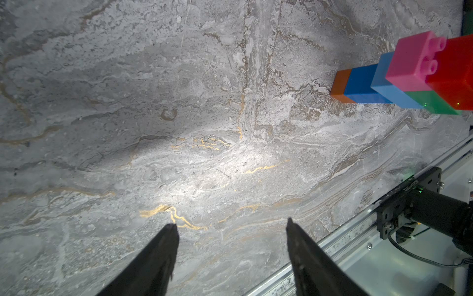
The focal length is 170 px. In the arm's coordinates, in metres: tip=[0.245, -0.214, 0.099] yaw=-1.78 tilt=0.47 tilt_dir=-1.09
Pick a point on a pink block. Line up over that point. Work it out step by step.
Pink block: pixel (399, 77)
Going straight down, the gripper lands at: (202, 176)
Offset right in the image: about 0.146 m
Offset up in the image: about 0.089 m
Image right, in the arm's axes = (cos(yaw), sin(yaw)) = (cos(-1.78), sin(-1.78)) = (-0.208, -0.978)
Image up, in the arm's axes = (-sin(yaw), cos(yaw)) = (0.978, -0.208)
Move = offset right * image right + offset up * image up = 0.146 * (-0.208, -0.978) + 0.089 * (0.978, -0.208) = (0.057, -0.161) m
Target = tip + move = (0.245, -0.214) + (0.057, -0.161) = (0.302, -0.375) m
Distance to move = sqrt(0.057^2 + (-0.161)^2) = 0.171 m
Lined up to begin with (within 0.02 m)? 0.171 >= 0.02, so no
